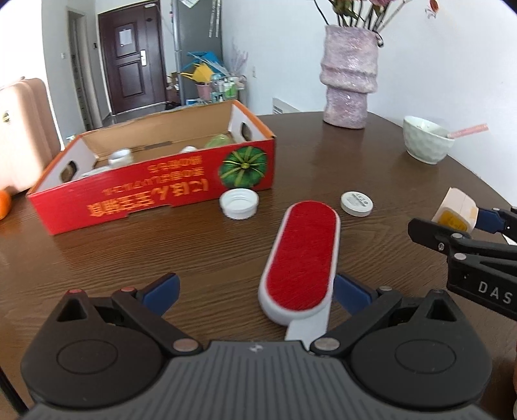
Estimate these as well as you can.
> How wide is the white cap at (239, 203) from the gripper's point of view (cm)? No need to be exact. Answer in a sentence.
A grasp on the white cap at (239, 203) requires a jaw opening of about 4 cm.
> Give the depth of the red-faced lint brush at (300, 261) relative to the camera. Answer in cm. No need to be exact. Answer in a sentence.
The red-faced lint brush at (300, 261) sits 18 cm from the camera.
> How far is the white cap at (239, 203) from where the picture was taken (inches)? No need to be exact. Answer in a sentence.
In camera coordinates, the white cap at (239, 203) has a depth of 10 in.
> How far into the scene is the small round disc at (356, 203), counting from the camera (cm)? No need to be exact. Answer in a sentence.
The small round disc at (356, 203) sits 27 cm from the camera.
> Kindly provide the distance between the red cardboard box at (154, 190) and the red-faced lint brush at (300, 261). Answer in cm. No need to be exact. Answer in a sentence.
The real-world distance between the red cardboard box at (154, 190) and the red-faced lint brush at (300, 261) is approximately 18 cm.
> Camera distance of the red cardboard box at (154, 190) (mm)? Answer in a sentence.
In camera coordinates, the red cardboard box at (154, 190) has a depth of 258 mm.
